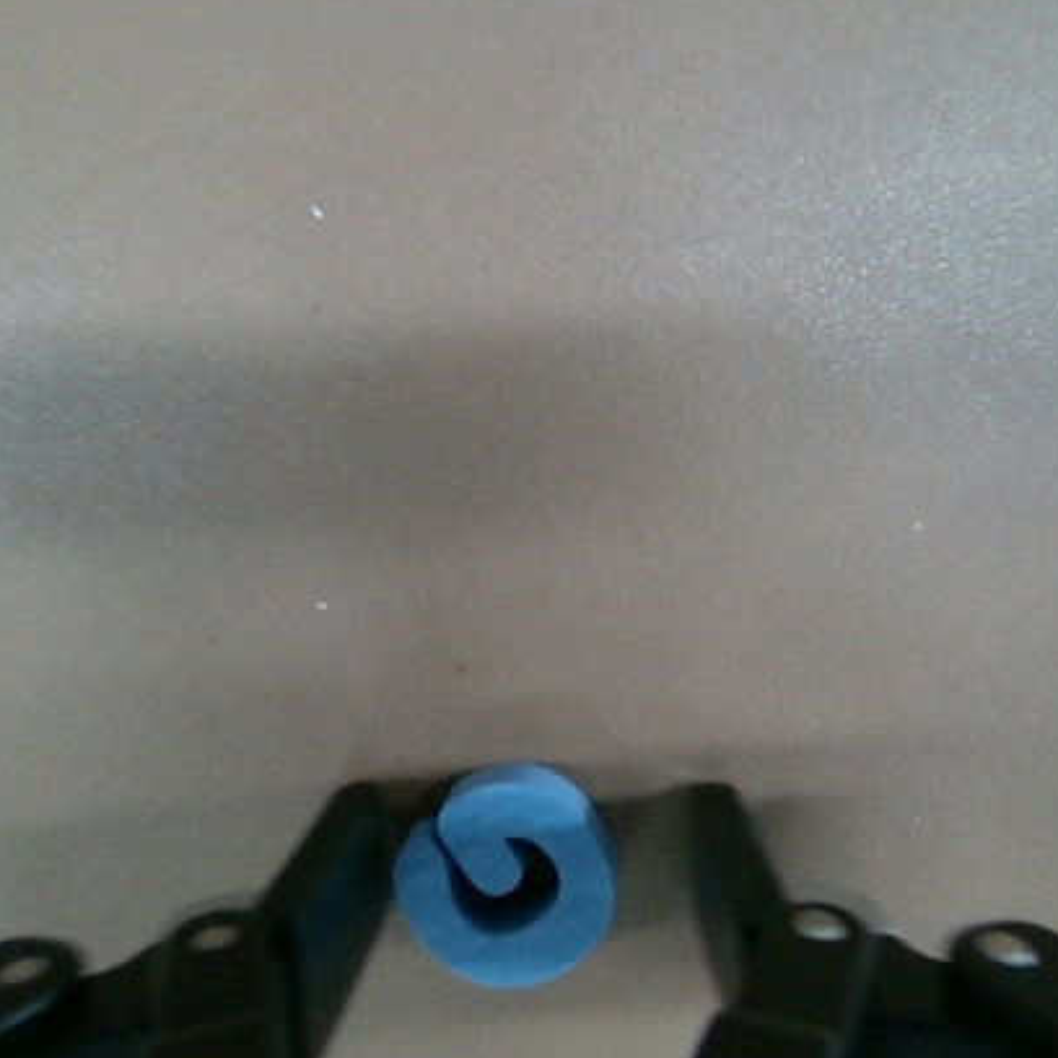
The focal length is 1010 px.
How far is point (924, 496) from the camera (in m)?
0.146
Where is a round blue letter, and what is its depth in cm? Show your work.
Location: (506, 872)
Edges: (439, 958), (588, 800)
Apparent span = sqrt((588 - 439)^2 + (958 - 800)^2) = 217 px
True span: about 3.3 cm
Distance from the camera = focal length * true span / apparent span = 1010 * 3.3 / 217 = 15.4 cm
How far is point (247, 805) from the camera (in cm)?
15.4
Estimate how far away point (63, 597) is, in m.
0.150
